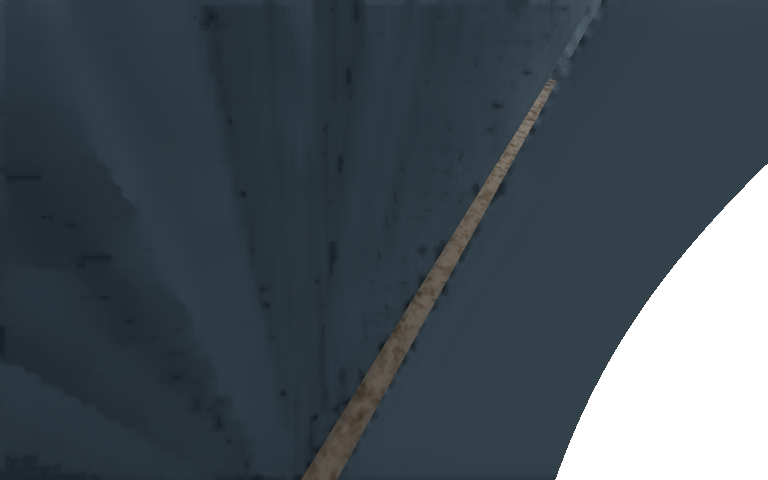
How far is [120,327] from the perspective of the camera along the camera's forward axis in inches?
3.64

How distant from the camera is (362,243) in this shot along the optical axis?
26.8 centimetres

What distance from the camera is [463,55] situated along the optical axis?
25.7 centimetres

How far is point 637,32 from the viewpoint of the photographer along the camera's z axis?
6.1 cm

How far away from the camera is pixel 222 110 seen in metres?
0.087

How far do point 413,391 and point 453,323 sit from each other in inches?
1.07

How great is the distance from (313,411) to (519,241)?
0.501 meters

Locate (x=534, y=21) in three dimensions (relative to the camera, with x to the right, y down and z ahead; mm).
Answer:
(229, -333, 500)

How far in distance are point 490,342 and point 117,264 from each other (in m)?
0.090

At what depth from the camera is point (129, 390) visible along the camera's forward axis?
0.109 meters

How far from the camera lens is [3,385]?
0.072 m

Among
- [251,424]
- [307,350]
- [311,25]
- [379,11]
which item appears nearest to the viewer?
[311,25]

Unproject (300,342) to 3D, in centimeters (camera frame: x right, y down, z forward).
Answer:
(-6.4, 7.9, 25.2)

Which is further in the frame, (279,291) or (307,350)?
(307,350)

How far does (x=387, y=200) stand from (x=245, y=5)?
0.197 meters

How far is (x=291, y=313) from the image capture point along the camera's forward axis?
0.672 feet

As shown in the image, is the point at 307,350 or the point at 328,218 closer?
the point at 328,218

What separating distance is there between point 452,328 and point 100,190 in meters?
0.091

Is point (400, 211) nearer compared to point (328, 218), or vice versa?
point (328, 218)

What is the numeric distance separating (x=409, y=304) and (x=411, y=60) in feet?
3.789

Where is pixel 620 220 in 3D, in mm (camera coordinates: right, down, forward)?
(17, -1, 23)

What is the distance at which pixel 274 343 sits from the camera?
20.4 cm

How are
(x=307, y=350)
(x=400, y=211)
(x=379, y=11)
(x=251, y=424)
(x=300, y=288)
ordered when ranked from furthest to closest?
1. (x=400, y=211)
2. (x=307, y=350)
3. (x=251, y=424)
4. (x=300, y=288)
5. (x=379, y=11)
